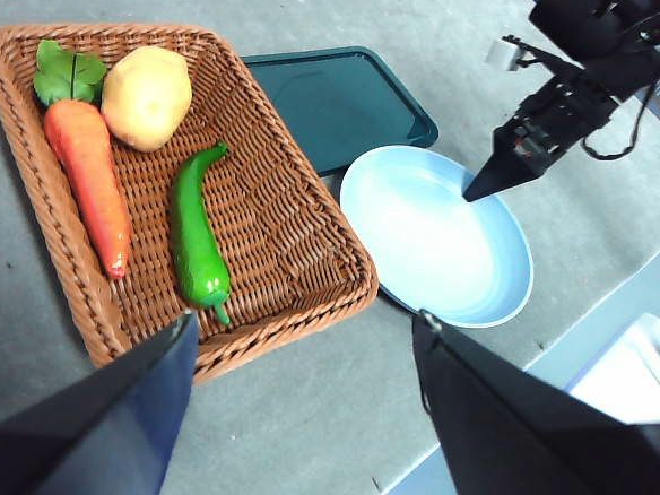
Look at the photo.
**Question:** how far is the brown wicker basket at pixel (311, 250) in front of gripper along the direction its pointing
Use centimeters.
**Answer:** 24.1 cm.

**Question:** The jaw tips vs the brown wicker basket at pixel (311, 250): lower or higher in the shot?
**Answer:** Lower.

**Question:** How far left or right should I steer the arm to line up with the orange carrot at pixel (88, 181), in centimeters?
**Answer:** Left: 14.2 cm.

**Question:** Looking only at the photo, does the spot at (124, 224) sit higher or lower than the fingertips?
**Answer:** Higher.

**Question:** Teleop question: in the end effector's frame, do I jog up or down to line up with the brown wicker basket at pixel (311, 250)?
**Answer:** Down.

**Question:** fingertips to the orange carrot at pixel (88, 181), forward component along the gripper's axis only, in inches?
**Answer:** 8.2 in.

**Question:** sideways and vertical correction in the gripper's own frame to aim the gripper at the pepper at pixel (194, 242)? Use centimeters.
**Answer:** Left: 7.4 cm; down: 5.9 cm.

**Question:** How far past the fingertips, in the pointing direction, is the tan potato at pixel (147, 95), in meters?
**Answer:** 0.261 m.

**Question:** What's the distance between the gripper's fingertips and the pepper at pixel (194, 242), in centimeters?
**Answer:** 22.2 cm.

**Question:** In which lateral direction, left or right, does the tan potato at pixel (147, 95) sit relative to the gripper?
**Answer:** Left.

